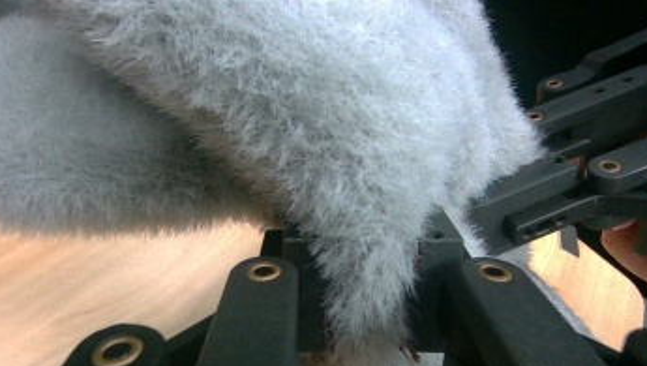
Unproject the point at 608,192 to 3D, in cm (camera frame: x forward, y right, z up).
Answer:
(11.0, 7.7, -0.3)

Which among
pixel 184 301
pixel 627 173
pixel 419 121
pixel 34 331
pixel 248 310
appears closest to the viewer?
pixel 248 310

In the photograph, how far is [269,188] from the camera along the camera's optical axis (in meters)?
0.082

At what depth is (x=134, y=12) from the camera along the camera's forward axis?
0.075 metres

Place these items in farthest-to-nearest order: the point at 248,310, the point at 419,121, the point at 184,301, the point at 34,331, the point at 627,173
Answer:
1. the point at 184,301
2. the point at 34,331
3. the point at 627,173
4. the point at 419,121
5. the point at 248,310

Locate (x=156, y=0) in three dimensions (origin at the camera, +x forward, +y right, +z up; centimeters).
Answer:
(7.5, -3.1, 3.3)

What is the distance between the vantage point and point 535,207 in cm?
10.1

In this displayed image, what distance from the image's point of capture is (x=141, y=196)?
0.088 metres

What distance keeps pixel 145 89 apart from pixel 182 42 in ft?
0.042

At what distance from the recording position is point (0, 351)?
20.3cm

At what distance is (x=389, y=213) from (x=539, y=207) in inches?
1.77

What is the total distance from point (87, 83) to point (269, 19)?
4.3 centimetres

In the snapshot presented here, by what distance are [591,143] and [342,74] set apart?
0.110 metres

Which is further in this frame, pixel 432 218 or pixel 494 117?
pixel 494 117

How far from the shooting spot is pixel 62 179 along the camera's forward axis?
0.271 feet

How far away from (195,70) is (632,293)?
51.2 centimetres

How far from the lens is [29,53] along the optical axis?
0.288 feet

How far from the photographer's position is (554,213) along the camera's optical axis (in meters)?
0.099

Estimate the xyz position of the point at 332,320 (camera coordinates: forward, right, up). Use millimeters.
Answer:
(81, 2, -28)

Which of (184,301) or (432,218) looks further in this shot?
(184,301)

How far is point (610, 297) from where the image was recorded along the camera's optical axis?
409 millimetres

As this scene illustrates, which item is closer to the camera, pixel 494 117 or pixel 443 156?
pixel 443 156

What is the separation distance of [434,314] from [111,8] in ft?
0.278
